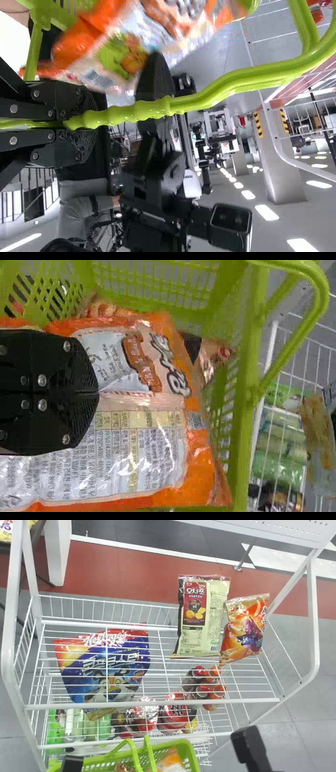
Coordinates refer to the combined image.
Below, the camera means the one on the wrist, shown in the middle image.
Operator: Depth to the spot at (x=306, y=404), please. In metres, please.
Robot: approx. 0.516 m
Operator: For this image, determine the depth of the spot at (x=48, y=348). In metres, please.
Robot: approx. 0.141 m
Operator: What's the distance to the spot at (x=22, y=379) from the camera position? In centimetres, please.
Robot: approx. 12.9 cm
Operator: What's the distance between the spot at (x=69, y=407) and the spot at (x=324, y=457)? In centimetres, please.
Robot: approx. 41.2 cm
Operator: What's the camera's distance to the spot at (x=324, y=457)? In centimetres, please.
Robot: approx. 44.7 cm
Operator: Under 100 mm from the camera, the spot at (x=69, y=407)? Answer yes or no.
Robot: no
